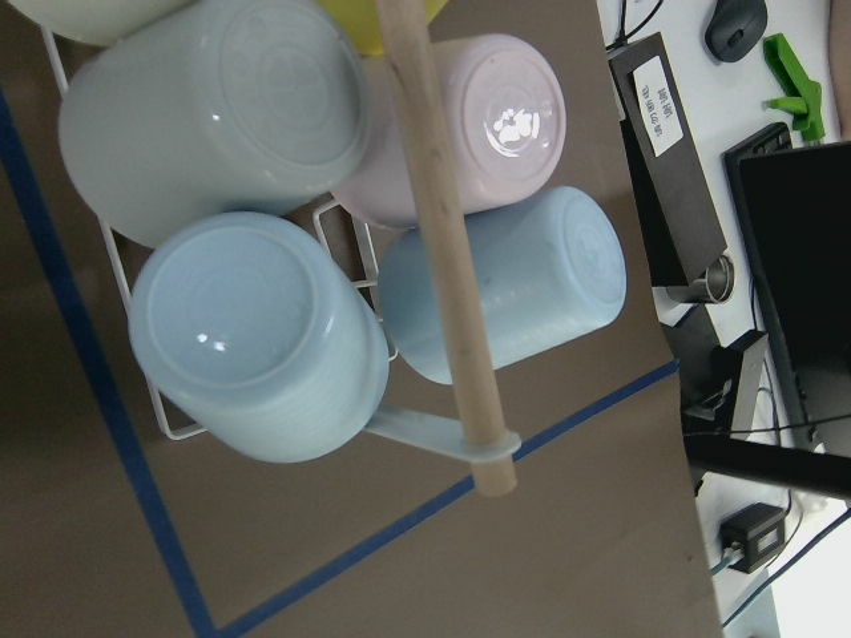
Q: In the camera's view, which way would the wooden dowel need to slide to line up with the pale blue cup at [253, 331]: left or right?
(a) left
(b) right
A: a
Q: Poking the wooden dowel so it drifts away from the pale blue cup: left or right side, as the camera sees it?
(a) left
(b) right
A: a
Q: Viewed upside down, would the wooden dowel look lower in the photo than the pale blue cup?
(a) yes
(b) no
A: a
